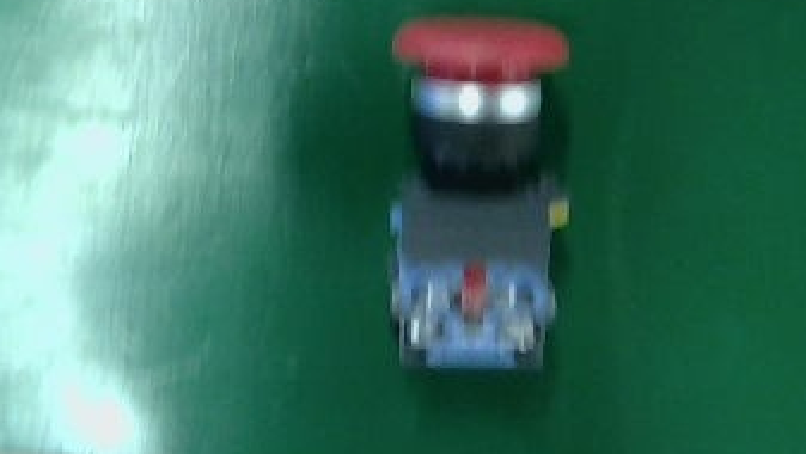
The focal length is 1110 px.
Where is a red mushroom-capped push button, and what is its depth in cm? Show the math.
Position in the image: (493, 51)
Edges: (393, 50), (568, 50)
Apparent size = 568 - 393 = 175 px
True size ≈ 4.2 cm
Distance from the camera = focal length × true size / apparent size = 1110 × 4.2 / 175 = 26.6 cm
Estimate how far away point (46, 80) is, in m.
0.27
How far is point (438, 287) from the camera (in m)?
0.27
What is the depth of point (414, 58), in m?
0.27
